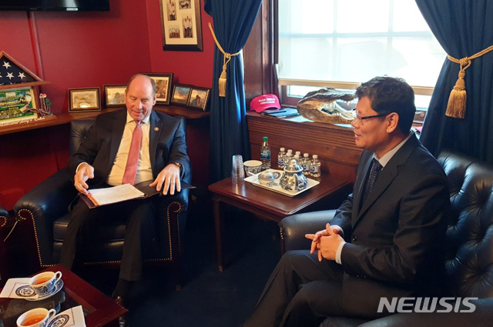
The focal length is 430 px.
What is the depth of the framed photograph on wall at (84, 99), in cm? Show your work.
Edges: (68, 99), (100, 99)
Real size ~ 24.6 cm
Apparent size = 100 - 68 = 32 px
Depth = focal length * real size / apparent size = 430 * 24.6 / 32 = 330.6 cm
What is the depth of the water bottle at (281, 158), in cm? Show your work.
Edges: (282, 147), (279, 168)
Real size ~ 13.3 cm
Apparent size = sqrt((282 - 279)**2 + (168 - 147)**2) = 21 px
Depth = focal length * real size / apparent size = 430 * 13.3 / 21 = 272.3 cm
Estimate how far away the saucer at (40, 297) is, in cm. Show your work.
Edges: (28, 301), (63, 282)
Real size ~ 15.4 cm
Apparent size = sqrt((63 - 28)**2 + (301 - 282)**2) = 40 px
Depth = focal length * real size / apparent size = 430 * 15.4 / 40 = 165.6 cm
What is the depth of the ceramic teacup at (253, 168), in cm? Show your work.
Edges: (243, 168), (261, 168)
Real size ~ 10.9 cm
Apparent size = 261 - 243 = 18 px
Depth = focal length * real size / apparent size = 430 * 10.9 / 18 = 260.4 cm
